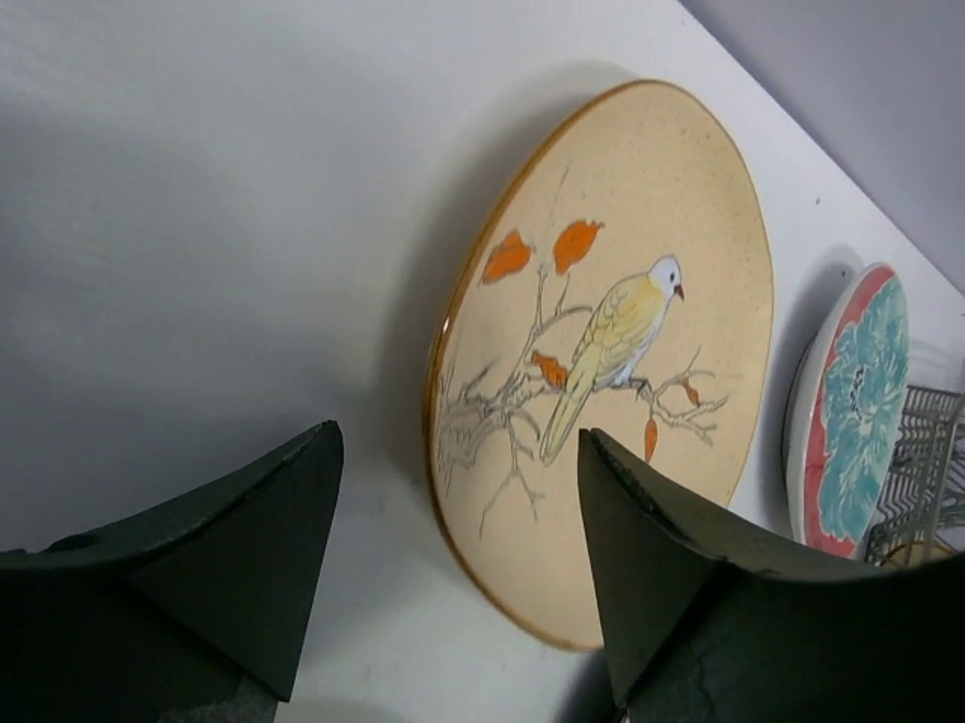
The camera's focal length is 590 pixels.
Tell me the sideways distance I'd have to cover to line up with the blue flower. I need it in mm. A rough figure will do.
right: 300 mm
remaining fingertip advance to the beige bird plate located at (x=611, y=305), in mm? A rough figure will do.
78 mm
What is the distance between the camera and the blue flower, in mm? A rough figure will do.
449 mm
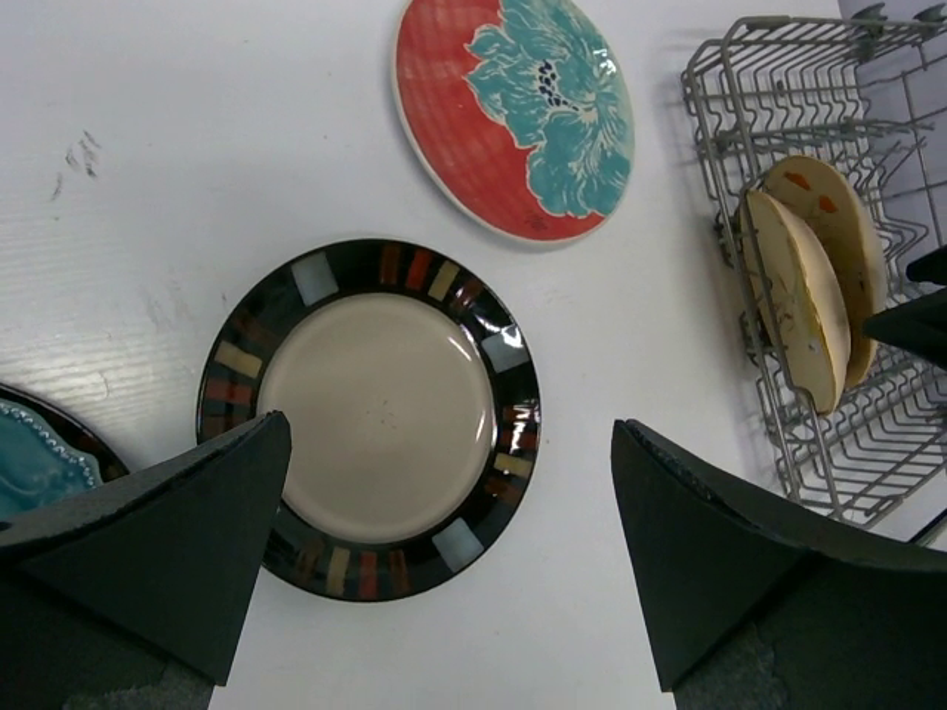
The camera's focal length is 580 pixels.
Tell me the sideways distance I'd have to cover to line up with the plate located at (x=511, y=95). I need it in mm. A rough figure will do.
right: 32 mm
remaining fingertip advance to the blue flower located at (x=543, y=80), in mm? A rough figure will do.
386 mm
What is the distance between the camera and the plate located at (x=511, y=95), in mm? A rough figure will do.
446 mm
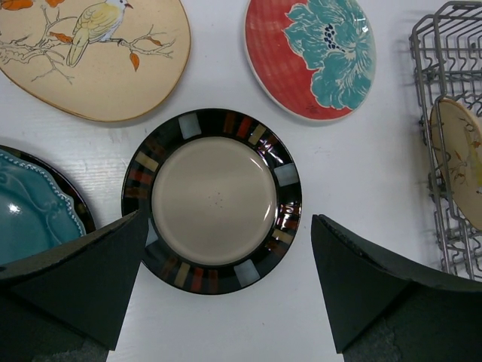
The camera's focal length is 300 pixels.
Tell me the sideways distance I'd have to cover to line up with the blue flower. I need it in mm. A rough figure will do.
right: 134 mm
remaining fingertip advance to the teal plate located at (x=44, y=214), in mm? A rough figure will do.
78 mm
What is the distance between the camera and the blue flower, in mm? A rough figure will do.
437 mm
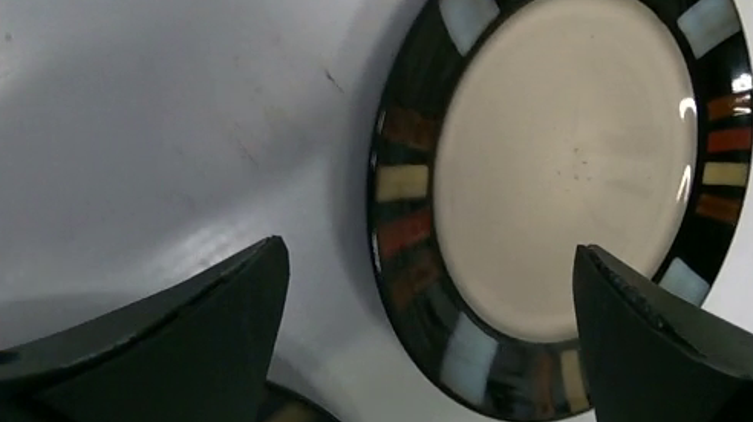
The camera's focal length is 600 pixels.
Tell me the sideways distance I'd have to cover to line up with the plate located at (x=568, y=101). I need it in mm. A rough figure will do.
right: 55 mm
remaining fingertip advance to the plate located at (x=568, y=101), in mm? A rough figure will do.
113 mm
